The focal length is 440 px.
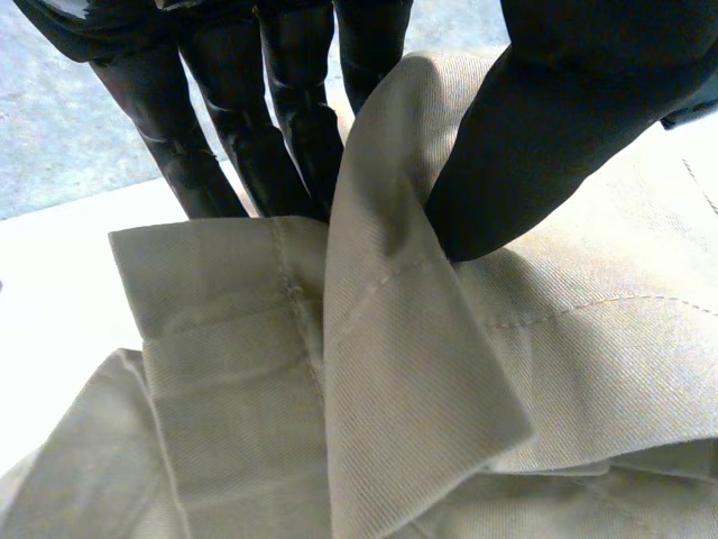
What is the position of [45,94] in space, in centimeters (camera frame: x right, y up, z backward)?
(-40.4, 22.9, -55.9)

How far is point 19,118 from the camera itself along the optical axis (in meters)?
0.556

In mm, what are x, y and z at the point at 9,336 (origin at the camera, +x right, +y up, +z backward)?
(-232, -42, -289)

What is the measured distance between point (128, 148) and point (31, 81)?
0.421 ft

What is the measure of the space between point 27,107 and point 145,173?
0.505 ft

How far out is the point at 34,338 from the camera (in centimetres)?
28.4

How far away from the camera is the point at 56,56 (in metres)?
0.551

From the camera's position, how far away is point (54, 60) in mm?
551

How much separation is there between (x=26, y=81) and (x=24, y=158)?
97 mm

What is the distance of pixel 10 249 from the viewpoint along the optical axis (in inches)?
17.95

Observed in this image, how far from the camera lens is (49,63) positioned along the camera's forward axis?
1.806 ft

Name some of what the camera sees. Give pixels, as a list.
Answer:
- tan cloth [449, 394]

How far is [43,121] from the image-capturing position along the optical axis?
1.864 ft

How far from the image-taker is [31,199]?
0.593m
